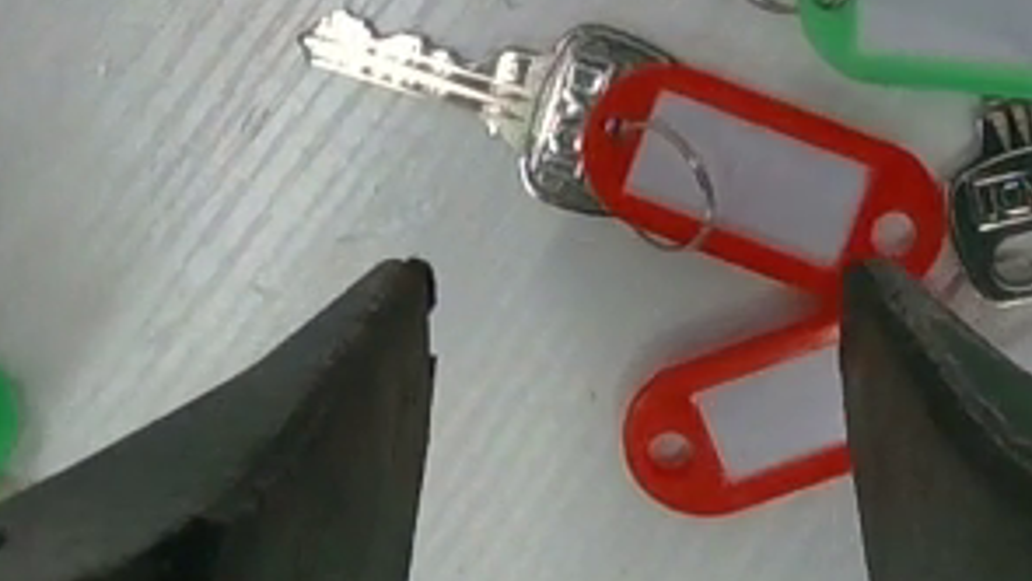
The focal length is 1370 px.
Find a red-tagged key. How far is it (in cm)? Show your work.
Position in the image: (718, 169)
Edge pixels: (587, 122), (940, 246)
Size in the image = sqrt((940 - 587)^2 + (246 - 122)^2) = 374 px
Actual size: about 4.9 cm
Depth = focal length * actual size / size in the image = 1370 * 4.9 / 374 = 17.9 cm
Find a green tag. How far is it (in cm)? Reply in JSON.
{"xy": [960, 5], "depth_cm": 17.3}
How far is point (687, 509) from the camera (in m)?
0.183
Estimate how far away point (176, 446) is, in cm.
9.2
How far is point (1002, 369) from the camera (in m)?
0.110
